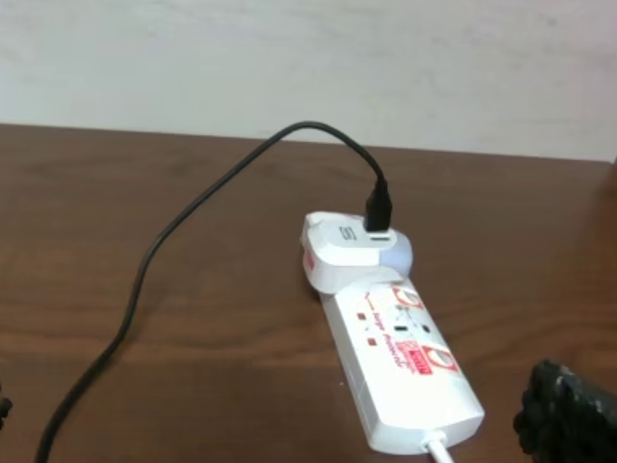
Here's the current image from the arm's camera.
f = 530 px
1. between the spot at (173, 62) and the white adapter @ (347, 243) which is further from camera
spot at (173, 62)
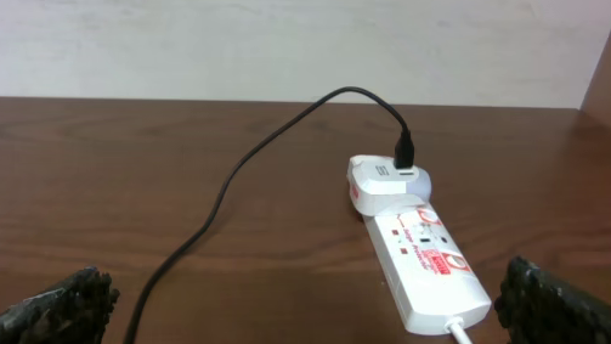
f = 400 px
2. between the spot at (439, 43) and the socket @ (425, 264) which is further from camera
spot at (439, 43)
